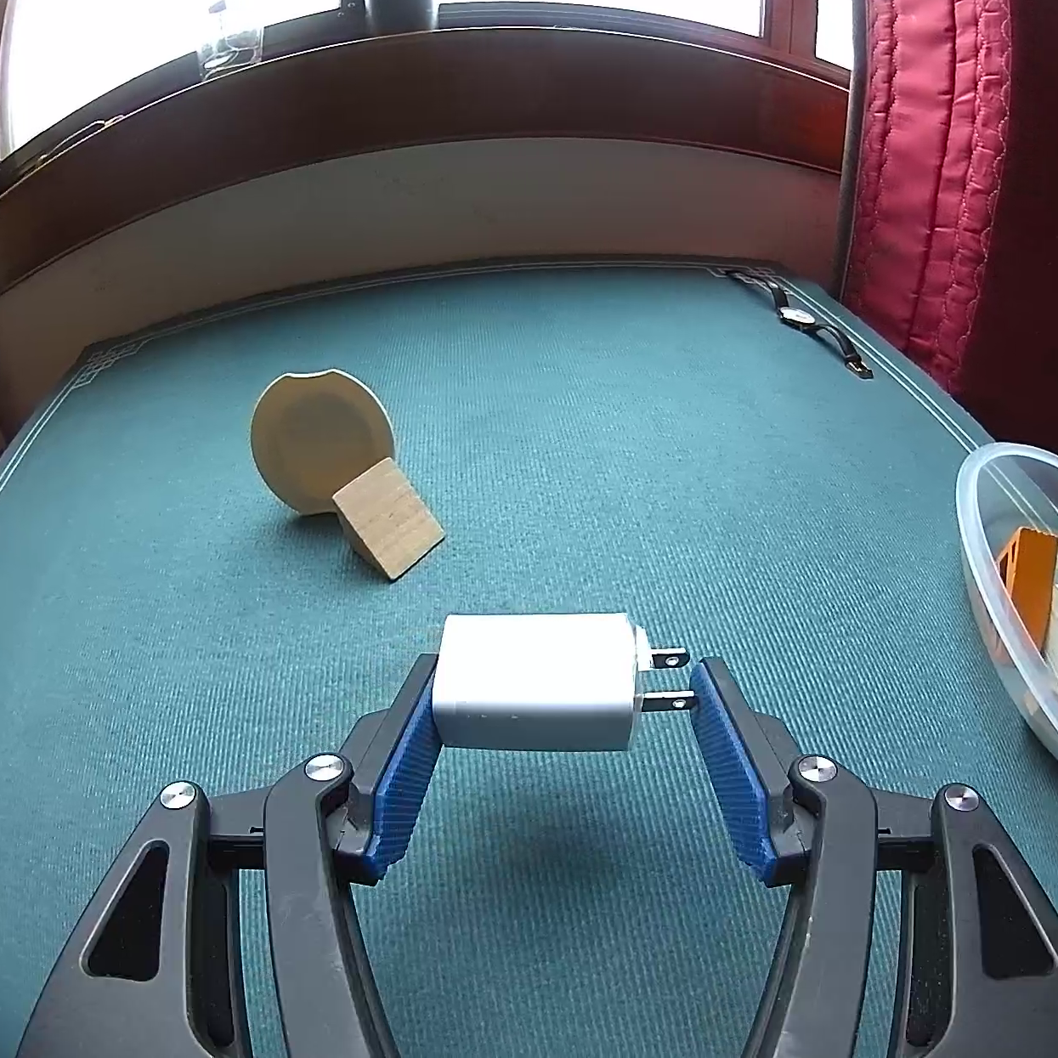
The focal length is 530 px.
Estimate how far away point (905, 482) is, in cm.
24.5
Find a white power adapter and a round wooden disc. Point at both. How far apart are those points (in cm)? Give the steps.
White power adapter: at (535, 680), depth ≈ 10.5 cm
Round wooden disc: at (319, 430), depth ≈ 19.5 cm
Offset in the image plane ≈ 11.8 cm
Depth offset = 19.5 − 10.5 = 9.0 cm
Straight-line distance = √(offset in the image plane² + depth offset²) = √(11.8² + 9.0²) = 14.8 cm
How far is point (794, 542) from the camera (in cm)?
21.1
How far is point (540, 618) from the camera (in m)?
0.117
